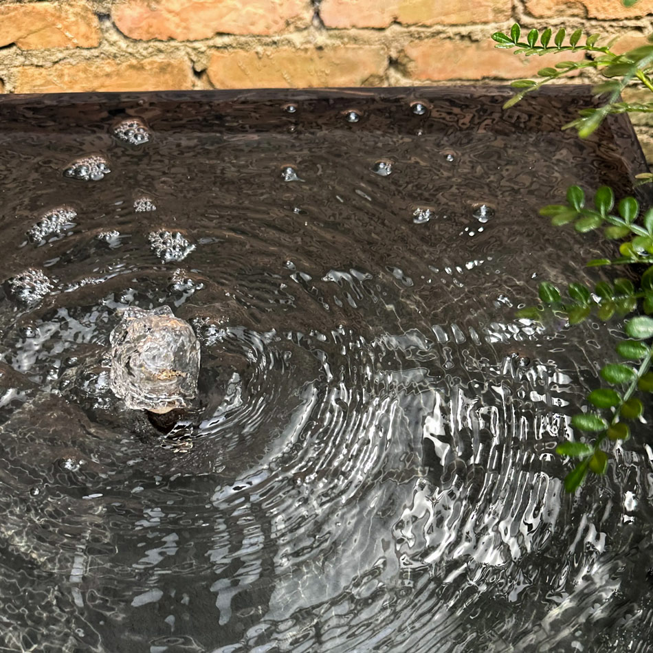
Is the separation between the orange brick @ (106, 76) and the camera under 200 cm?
Yes
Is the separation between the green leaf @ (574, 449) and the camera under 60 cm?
No
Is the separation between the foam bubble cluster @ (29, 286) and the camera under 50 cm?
No
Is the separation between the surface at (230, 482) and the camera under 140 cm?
Yes
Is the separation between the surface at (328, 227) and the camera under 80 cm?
No
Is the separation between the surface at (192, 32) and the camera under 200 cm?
Yes
